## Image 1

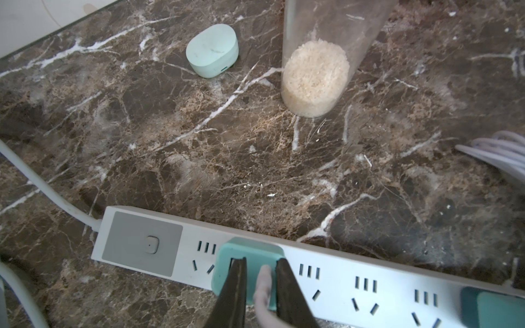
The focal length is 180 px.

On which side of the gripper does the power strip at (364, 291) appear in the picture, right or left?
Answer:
Right
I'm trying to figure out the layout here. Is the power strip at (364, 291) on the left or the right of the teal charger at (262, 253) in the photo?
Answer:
Right
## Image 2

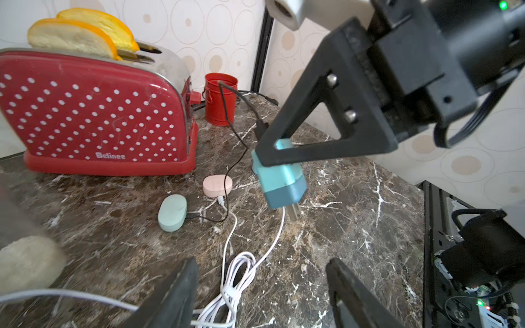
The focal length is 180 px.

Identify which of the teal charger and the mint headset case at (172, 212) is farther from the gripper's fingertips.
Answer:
The mint headset case
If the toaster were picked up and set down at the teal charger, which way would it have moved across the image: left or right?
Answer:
Right
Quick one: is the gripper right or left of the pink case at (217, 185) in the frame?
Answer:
Right
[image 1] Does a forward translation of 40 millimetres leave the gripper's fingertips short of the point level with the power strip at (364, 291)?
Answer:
No
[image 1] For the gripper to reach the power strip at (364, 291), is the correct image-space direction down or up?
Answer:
Down
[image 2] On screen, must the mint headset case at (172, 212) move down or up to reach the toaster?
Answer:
Up
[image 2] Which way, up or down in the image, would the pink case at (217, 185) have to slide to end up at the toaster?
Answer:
Up
